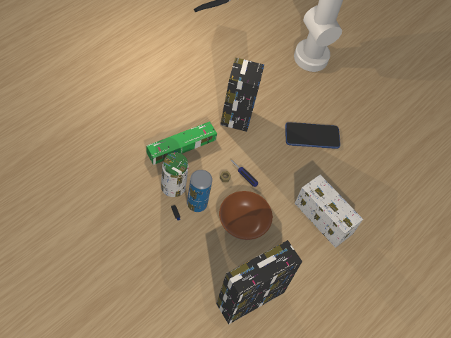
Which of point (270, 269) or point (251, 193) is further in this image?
point (251, 193)

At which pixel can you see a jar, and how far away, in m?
(174, 174), 1.580 m

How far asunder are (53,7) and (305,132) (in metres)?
0.83

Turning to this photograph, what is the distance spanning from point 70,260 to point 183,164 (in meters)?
0.35

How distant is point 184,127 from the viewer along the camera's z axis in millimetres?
1792

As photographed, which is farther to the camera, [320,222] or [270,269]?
[320,222]

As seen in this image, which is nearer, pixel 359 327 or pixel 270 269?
pixel 270 269

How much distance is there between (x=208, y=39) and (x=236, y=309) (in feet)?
2.85

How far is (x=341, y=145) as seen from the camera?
182.3 centimetres

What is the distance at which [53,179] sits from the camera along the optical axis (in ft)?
5.47

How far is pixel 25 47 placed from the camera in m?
1.86

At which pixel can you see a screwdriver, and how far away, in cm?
(246, 175), 171.9 cm

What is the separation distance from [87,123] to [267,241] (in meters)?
0.58

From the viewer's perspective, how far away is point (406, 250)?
168.4 cm

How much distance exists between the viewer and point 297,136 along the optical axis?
1.81 m

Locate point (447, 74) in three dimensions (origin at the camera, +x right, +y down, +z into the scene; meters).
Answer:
(0.675, -0.289, 1.998)

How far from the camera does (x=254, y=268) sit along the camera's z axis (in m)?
1.39

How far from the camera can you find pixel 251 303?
1.49 m

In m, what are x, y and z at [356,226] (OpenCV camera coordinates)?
(0.327, 0.143, 1.631)
